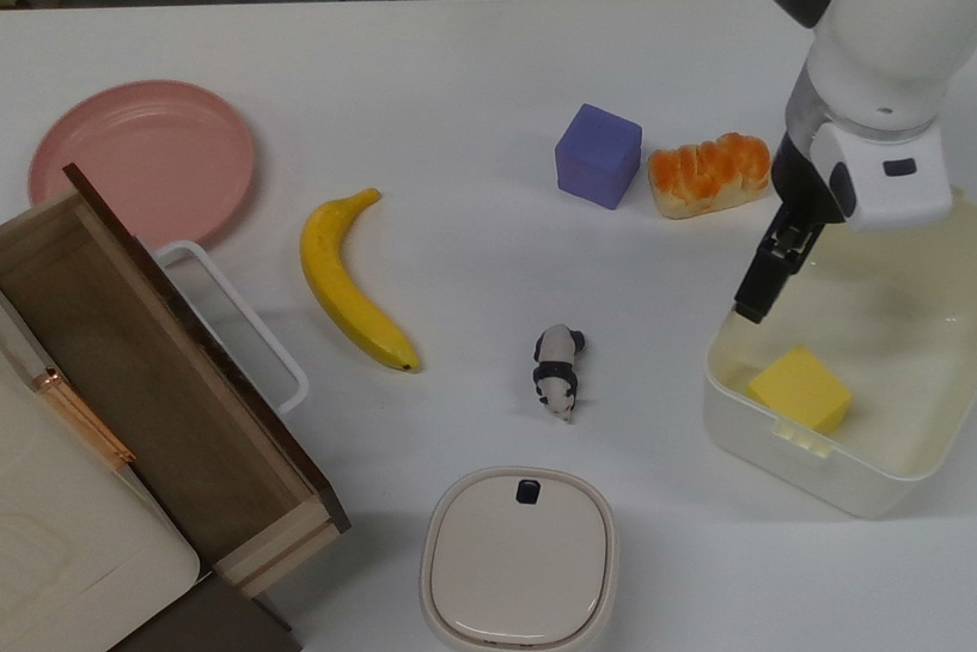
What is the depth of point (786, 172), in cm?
71.1
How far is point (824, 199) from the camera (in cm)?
70.5
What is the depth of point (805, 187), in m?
0.704
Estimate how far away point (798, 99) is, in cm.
66.3
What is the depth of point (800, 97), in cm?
66.0
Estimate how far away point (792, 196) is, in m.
0.719
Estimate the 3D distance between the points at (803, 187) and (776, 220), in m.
0.058
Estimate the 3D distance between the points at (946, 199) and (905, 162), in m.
0.034
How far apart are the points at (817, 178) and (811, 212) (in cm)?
3.1
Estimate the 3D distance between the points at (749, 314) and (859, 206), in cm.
18.5
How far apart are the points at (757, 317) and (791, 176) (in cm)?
13.9
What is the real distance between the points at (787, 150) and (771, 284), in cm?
9.3
